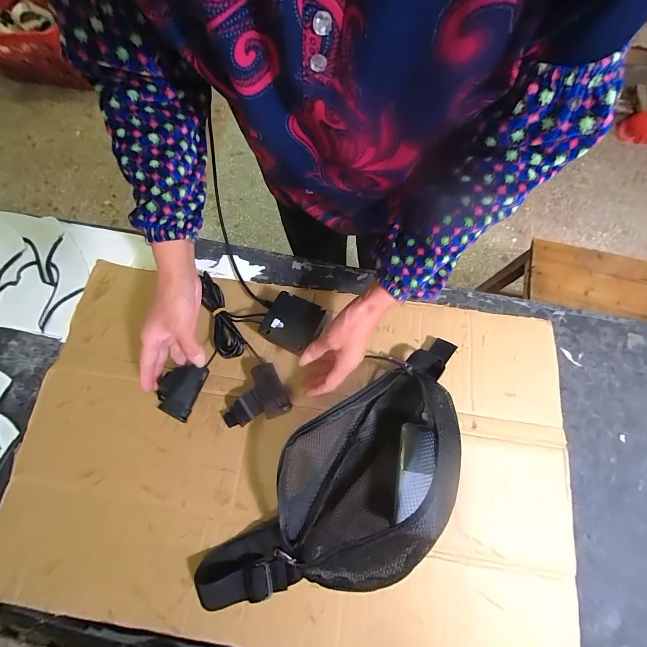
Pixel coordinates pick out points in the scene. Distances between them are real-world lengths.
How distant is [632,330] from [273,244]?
4.175 ft

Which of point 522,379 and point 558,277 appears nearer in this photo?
point 522,379

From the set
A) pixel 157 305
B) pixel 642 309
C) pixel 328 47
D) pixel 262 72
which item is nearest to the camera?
pixel 328 47

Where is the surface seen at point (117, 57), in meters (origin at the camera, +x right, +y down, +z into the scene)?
(-0.172, -0.222, 0.253)

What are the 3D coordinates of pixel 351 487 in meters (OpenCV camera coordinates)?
(0.037, 0.221, 0.409)

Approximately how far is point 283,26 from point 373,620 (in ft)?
1.941

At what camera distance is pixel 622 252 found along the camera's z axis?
1.455m

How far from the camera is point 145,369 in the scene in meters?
0.375

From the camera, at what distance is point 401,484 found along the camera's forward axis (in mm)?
374

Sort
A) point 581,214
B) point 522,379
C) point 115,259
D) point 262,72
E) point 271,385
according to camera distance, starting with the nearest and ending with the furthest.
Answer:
point 262,72, point 271,385, point 522,379, point 115,259, point 581,214

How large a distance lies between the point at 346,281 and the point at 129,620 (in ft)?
1.802

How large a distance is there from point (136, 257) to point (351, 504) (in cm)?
53.2

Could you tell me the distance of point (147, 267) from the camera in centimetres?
53.8

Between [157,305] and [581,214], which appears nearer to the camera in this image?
[157,305]

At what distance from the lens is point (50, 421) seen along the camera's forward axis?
0.438 metres

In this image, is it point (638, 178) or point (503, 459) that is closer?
point (503, 459)

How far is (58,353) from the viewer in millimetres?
500

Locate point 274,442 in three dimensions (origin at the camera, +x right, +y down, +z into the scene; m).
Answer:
(-0.072, 0.172, 0.439)

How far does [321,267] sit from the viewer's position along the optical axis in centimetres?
53.2

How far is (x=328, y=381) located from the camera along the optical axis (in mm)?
377

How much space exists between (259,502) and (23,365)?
0.444 m

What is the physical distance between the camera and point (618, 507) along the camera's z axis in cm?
41.7

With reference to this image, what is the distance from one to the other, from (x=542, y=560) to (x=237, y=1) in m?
0.631
